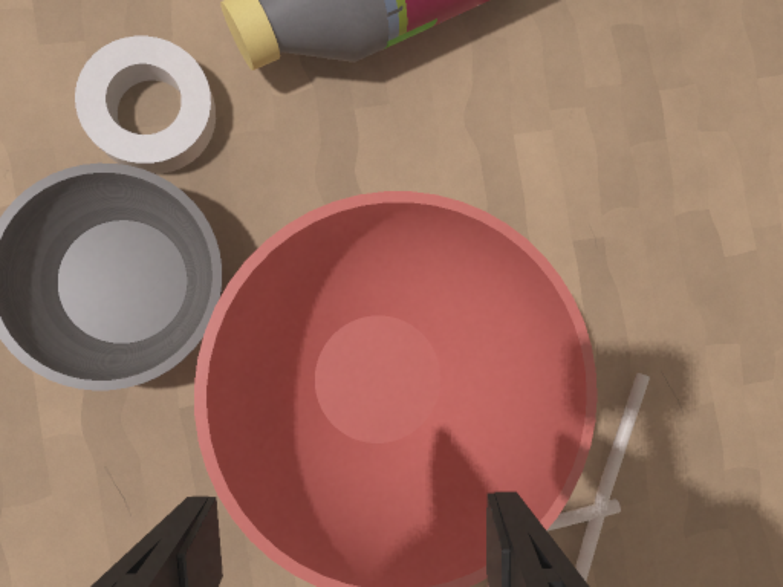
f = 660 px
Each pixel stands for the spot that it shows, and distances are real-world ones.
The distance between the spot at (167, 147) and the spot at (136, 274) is 6 centimetres.
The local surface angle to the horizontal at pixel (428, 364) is 0 deg.
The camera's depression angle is 81 deg.
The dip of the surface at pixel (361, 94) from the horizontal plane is 0 deg.
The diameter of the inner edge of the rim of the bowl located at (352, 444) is 14 centimetres.
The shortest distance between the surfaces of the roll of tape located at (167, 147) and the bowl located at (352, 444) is 7 centimetres.
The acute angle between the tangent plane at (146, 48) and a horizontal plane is 0 deg.
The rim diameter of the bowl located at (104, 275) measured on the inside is 8 centimetres.
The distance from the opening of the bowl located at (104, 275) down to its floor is 3 centimetres.
